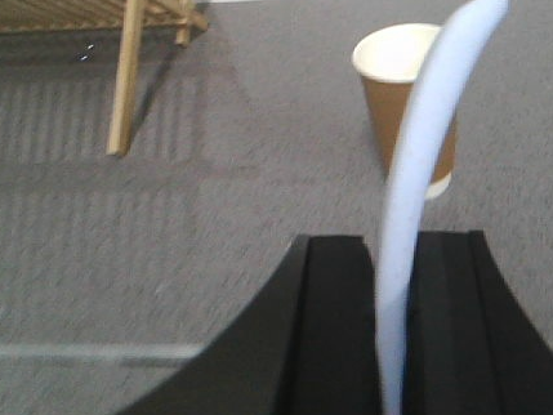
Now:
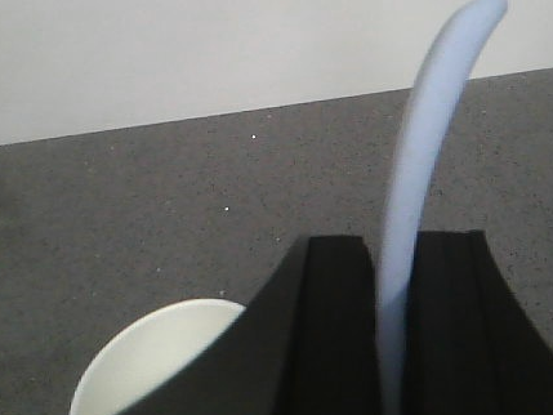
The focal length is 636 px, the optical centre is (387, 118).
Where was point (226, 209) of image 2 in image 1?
hidden
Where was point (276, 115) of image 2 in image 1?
out of view
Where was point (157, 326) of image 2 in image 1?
[382, 40]
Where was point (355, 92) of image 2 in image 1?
out of view
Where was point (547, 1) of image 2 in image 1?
out of view
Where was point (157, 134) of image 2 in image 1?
[341, 0]
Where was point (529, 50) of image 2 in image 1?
out of view
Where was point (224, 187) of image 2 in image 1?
hidden
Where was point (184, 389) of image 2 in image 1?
on the gripper
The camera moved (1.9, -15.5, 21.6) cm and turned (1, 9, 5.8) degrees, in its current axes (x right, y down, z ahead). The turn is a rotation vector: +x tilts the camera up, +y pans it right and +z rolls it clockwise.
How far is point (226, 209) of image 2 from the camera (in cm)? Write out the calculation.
Same point in image 1: hidden, so can't triangulate
Depth by eye ≈ 56.7 cm
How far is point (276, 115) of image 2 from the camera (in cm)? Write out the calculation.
Same point in image 1: out of view, so can't triangulate
Depth by eye ≈ 68.5 cm
